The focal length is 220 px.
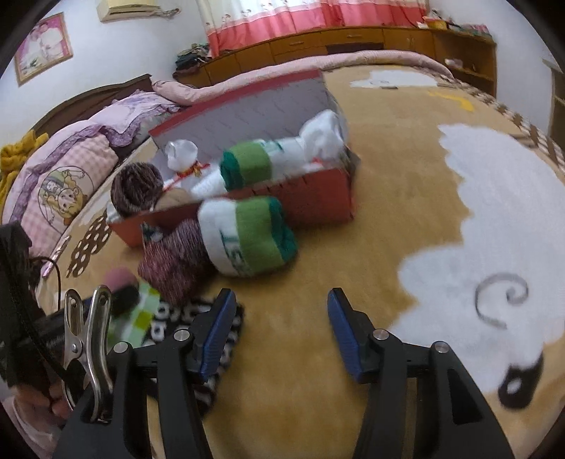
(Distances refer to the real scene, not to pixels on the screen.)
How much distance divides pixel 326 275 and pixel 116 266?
0.26 m

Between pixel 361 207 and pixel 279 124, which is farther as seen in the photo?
pixel 279 124

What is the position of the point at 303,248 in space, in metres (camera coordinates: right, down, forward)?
(0.015, 0.008, 0.156)

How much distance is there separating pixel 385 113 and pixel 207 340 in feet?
1.20

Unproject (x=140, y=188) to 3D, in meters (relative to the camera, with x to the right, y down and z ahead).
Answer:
(-0.139, -0.047, 0.175)

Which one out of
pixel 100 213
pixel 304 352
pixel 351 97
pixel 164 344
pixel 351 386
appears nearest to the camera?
pixel 164 344

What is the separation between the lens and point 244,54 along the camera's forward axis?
5.375 feet

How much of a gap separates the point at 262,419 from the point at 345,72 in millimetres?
939

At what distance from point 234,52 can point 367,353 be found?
2.57m

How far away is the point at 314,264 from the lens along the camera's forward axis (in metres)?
0.14

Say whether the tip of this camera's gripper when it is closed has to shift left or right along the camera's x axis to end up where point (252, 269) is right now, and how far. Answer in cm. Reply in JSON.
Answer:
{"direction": "left", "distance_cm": 2.1}

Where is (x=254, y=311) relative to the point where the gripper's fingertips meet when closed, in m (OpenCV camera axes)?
(-0.020, 0.012, 0.006)

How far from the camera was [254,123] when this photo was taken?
0.855 ft

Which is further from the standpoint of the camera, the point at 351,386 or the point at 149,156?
the point at 149,156

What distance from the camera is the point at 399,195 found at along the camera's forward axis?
16.0 centimetres

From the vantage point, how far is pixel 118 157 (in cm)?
75.5

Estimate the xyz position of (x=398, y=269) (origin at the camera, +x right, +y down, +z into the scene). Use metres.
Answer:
(0.073, 0.020, 0.123)

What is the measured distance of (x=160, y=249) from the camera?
0.447ft

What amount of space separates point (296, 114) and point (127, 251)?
28.3 centimetres

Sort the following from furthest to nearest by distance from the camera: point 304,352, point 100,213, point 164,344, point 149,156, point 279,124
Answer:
point 149,156
point 100,213
point 279,124
point 304,352
point 164,344

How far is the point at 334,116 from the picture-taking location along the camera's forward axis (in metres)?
0.19

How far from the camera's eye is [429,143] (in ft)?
0.65

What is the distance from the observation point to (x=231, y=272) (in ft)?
0.47

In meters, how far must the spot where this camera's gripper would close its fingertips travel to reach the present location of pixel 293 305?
0.008

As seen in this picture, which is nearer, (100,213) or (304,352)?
(304,352)

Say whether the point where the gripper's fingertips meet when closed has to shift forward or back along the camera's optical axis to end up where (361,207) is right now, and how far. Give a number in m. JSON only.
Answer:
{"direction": "forward", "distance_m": 0.035}

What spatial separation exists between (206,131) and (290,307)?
0.883ft
